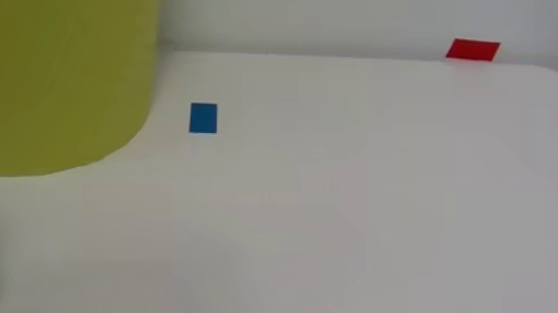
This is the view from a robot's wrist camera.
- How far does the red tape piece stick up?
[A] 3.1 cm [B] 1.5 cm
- B
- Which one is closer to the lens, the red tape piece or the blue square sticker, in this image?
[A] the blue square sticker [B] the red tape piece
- A
